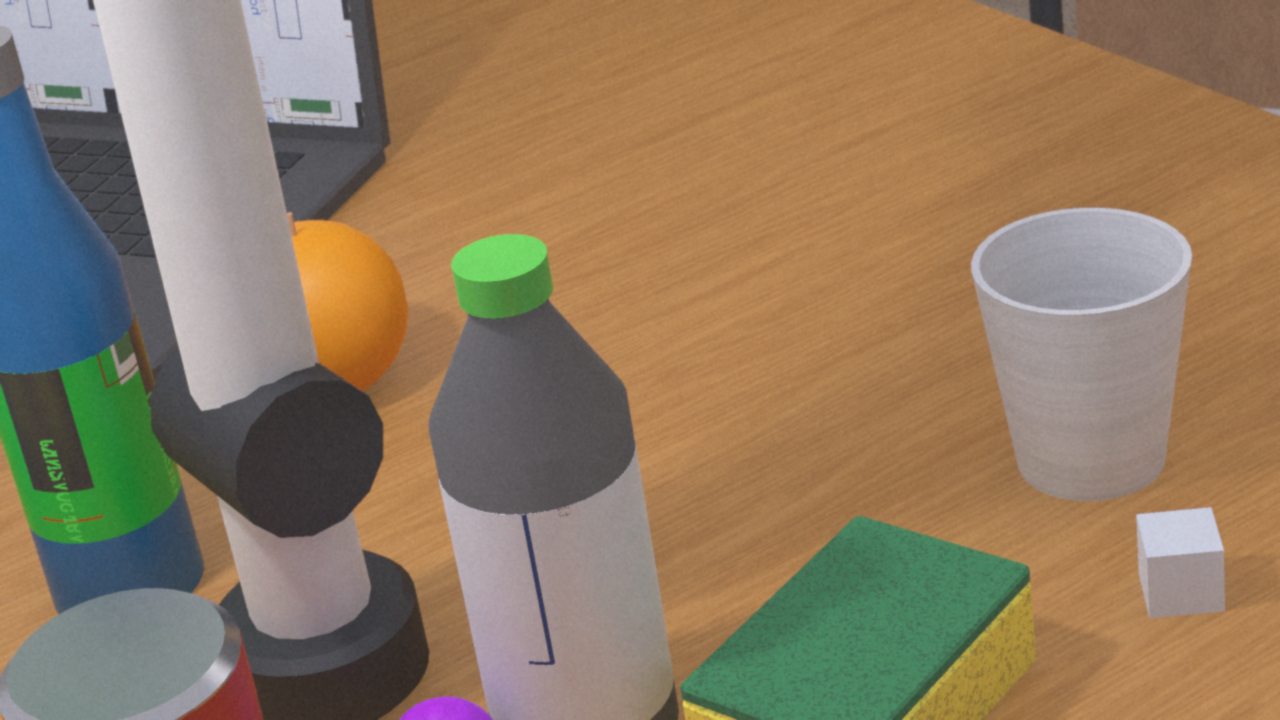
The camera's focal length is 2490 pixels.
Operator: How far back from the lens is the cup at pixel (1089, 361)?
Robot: 89.4 centimetres
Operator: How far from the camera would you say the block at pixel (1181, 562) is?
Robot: 85.9 centimetres
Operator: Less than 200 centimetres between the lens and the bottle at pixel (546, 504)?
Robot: yes
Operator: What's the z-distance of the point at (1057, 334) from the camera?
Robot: 89.0 centimetres
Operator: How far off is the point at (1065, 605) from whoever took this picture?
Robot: 88.4 centimetres
